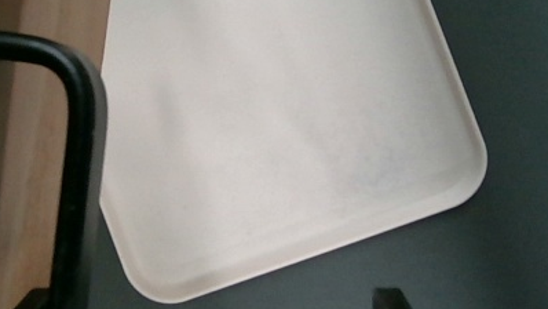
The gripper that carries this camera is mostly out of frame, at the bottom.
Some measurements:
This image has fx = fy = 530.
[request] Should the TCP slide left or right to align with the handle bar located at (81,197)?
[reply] From what I can see, left.
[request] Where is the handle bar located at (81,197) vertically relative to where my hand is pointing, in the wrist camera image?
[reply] Jog 3.6 cm up.
